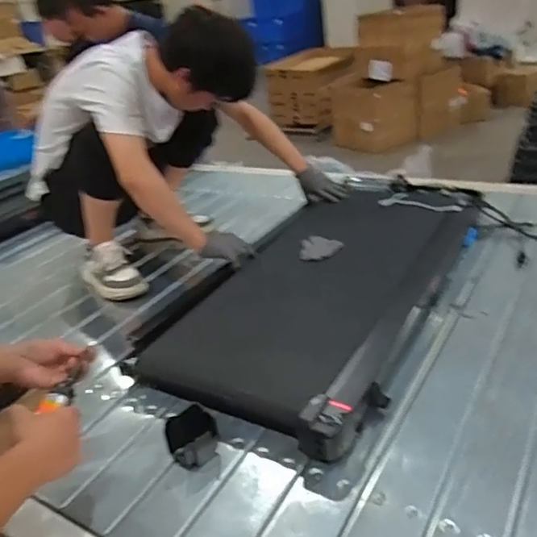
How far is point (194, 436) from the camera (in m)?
0.855
